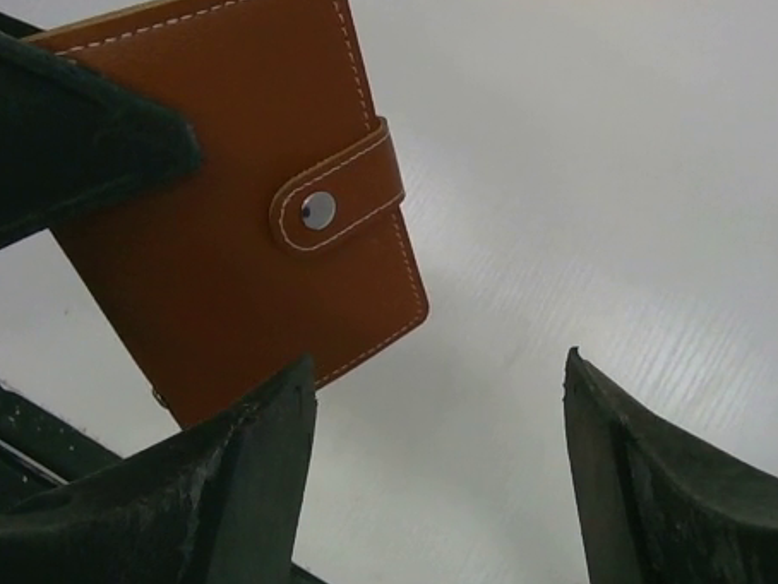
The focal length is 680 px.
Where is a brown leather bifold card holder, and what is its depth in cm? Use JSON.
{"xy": [273, 256], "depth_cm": 16.3}
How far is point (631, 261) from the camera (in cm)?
39.4
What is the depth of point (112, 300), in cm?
14.6
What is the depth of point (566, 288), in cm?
39.2
